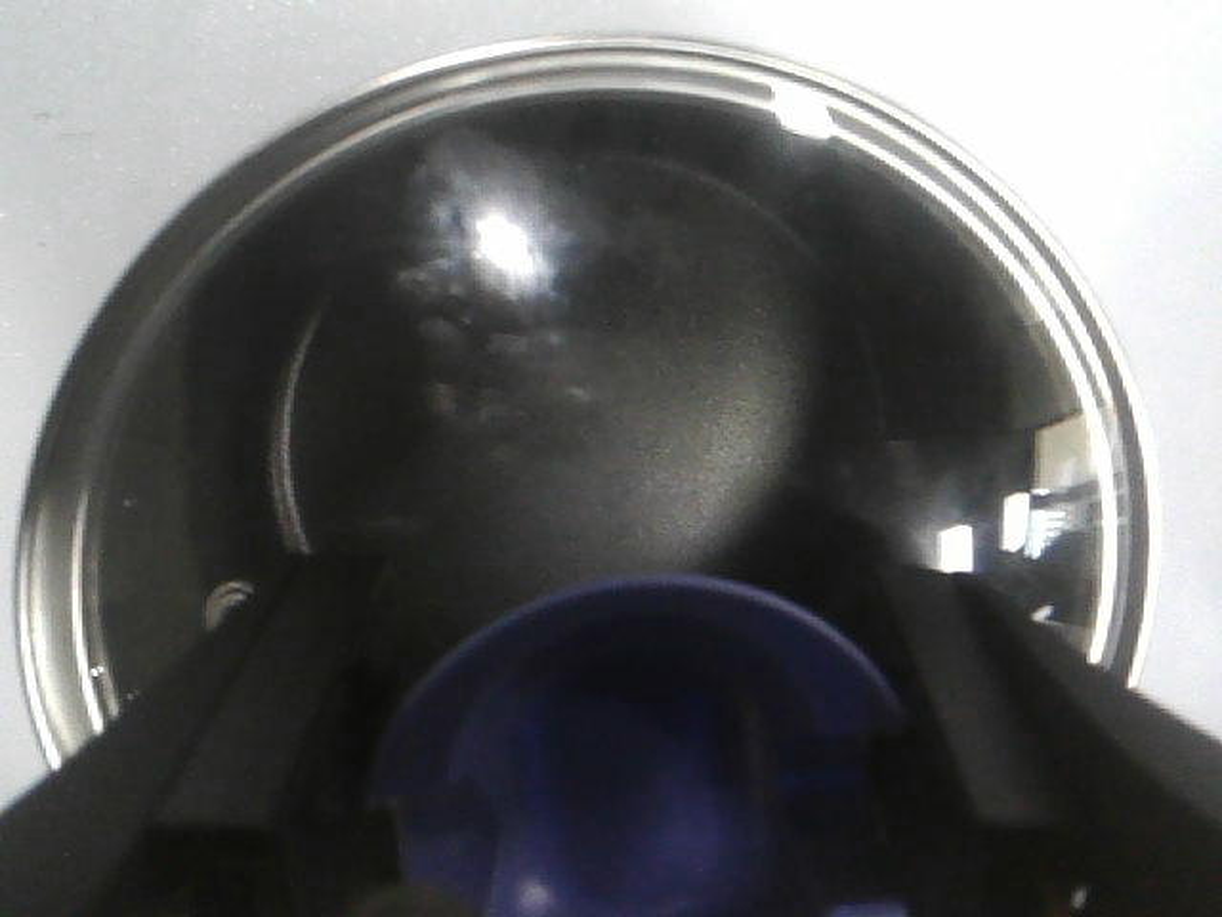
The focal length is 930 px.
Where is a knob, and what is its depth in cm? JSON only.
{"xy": [640, 728], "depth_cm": 10.6}
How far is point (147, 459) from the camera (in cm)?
15.1
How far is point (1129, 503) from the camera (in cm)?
14.5
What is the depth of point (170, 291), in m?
0.127
